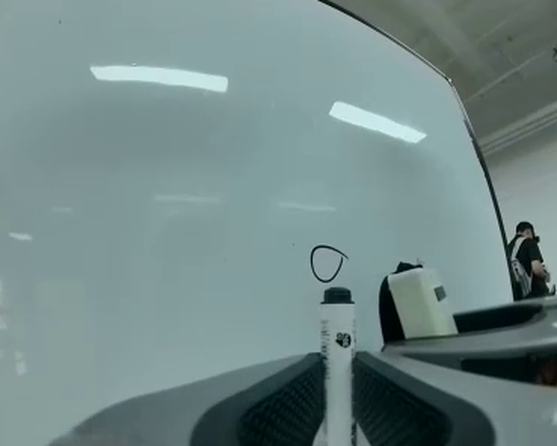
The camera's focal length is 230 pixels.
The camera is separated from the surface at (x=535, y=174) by 65 inches.
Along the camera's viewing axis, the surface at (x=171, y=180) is 7 inches out.
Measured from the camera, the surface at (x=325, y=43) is 12 inches away.
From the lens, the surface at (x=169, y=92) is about 8 inches away.
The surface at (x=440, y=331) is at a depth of 4 inches.
